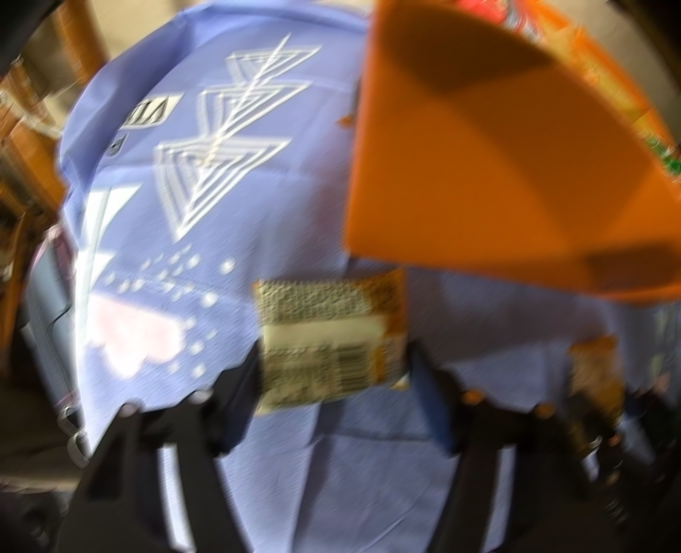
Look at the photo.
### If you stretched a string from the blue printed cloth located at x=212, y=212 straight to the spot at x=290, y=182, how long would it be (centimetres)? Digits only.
4.8

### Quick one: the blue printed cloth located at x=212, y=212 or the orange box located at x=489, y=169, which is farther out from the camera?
blue printed cloth

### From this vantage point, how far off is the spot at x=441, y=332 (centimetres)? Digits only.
12.6

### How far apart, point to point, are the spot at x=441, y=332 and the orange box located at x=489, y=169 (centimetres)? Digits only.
9.8

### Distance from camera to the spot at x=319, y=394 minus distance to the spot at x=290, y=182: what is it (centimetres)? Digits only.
-3.8

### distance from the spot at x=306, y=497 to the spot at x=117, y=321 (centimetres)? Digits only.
15.5

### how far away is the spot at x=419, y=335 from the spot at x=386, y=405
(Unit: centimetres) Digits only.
3.9

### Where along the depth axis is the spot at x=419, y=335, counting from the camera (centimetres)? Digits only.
12.6

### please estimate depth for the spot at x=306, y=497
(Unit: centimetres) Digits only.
10.6

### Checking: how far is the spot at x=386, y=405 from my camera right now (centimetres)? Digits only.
11.9

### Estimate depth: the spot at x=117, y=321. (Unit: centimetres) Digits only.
12.2

